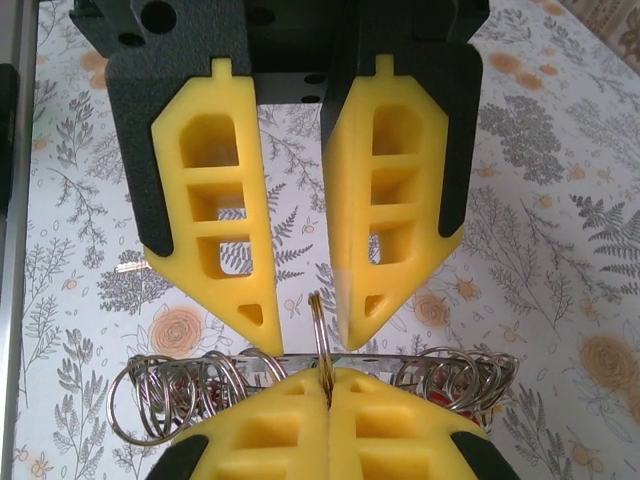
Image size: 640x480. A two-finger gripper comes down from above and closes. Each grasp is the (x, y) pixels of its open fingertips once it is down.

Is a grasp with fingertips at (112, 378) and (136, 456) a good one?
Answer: Yes

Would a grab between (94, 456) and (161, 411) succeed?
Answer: Yes

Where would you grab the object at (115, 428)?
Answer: [[95, 433], [137, 408]]

